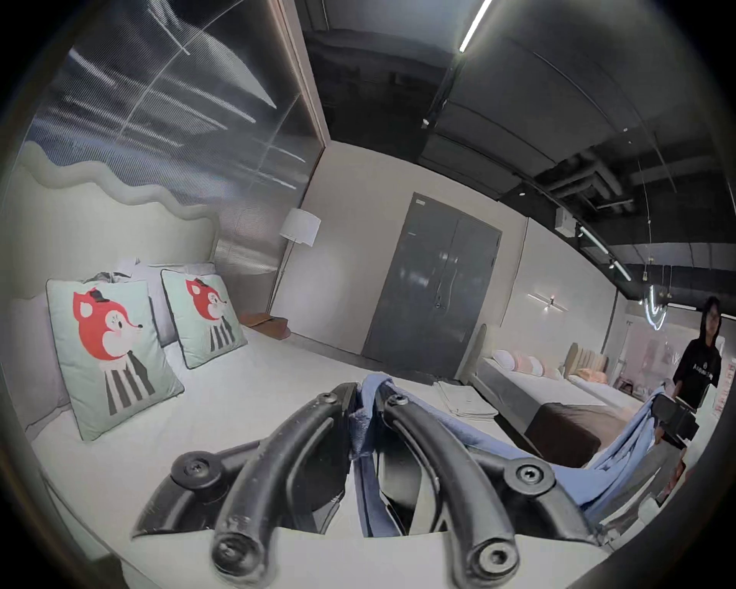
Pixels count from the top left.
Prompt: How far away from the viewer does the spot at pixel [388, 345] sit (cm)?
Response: Looks like 286.6 centimeters.

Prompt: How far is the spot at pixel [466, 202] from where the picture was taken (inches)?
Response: Somewhere near 107.5 inches.

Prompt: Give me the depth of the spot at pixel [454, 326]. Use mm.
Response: Maybe 2873 millimeters.

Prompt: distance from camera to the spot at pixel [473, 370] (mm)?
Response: Roughly 2709 millimeters.

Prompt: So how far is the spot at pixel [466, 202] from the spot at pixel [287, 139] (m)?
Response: 2.432 meters

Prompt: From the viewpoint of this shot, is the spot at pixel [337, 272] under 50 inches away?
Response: nope

